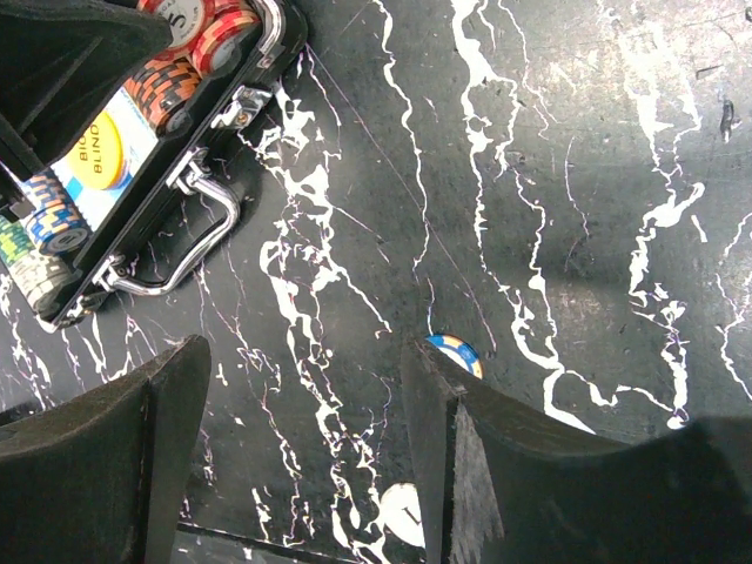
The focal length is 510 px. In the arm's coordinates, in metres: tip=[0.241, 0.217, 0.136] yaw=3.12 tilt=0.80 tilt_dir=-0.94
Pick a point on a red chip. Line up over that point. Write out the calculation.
Red chip: pixel (222, 34)
Spot straight below the gripper: (442, 266)
Offset right in the image ≈ -0.091 m
Offset up in the image ≈ 0.106 m
Image right, in the arm's axes = (cos(yaw), sin(yaw)) = (cos(3.12), sin(3.12)) = (-1.000, 0.022)
Image up, in the arm's axes = (-sin(yaw), cos(yaw)) = (-0.022, -1.000)
Move = offset right × image right + offset up × image up = -0.091 × (-1.000, 0.022) + 0.106 × (-0.022, -1.000) = (0.089, -0.108) m
New position = tip + move = (0.241, 0.217) + (0.089, -0.108) = (0.330, 0.109) m
Distance to move = √(0.089² + (-0.108)²) = 0.140 m
Lined up already (within 0.02 m)? 0.140 ≥ 0.02, so no
